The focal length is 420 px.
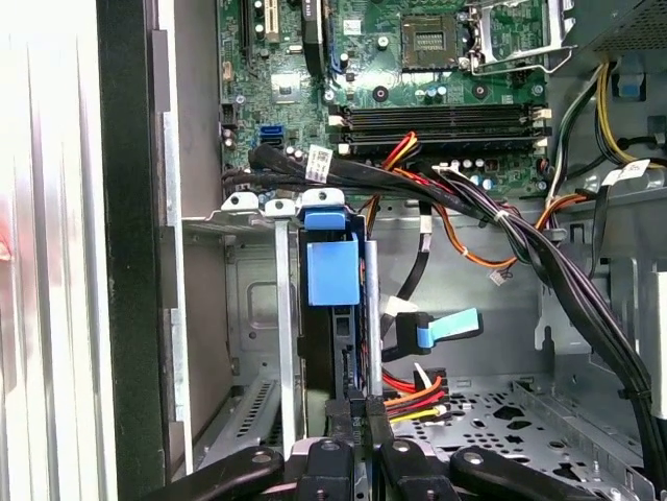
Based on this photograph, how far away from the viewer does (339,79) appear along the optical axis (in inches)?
12.13

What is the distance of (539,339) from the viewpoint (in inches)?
10.54

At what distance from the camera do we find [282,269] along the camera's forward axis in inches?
6.78

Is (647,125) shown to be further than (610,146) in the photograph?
Yes

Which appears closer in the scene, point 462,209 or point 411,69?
point 462,209

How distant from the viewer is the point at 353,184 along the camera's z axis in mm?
241

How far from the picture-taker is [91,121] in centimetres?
32.6

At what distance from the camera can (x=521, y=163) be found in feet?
1.017

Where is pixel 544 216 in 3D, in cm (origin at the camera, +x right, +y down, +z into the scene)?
(15.0, -2.7, 28.9)

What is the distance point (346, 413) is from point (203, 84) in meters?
0.228

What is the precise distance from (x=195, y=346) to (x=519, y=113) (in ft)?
0.894

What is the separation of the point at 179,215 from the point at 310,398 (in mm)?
92

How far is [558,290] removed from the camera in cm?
21.5

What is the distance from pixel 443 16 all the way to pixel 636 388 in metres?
0.273

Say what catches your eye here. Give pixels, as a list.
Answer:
- red-and-yellow disk wire [409, 387]
- blue connector [448, 329]

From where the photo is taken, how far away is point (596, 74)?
0.298m

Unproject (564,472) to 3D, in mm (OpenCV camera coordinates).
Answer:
(117, 109, 205)

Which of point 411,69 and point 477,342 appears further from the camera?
point 477,342
